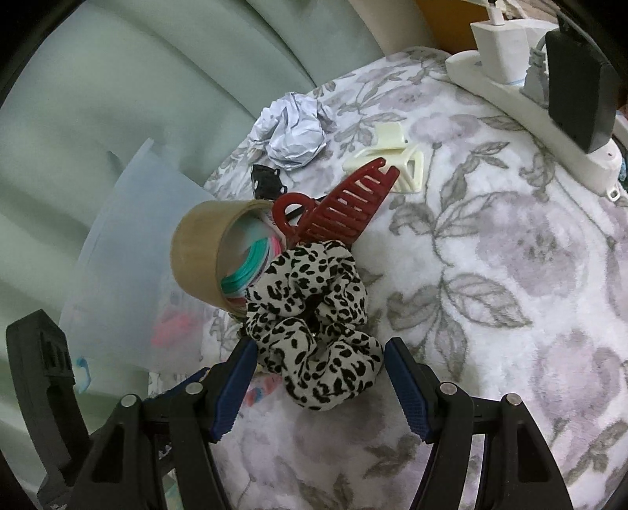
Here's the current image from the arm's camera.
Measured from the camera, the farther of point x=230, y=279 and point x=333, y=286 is point x=230, y=279.
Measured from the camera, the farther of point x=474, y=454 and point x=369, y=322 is point x=369, y=322.
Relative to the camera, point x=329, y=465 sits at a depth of 4.5 inches.
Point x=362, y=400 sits 4.8 inches from the camera.
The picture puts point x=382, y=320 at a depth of 5.3 inches.
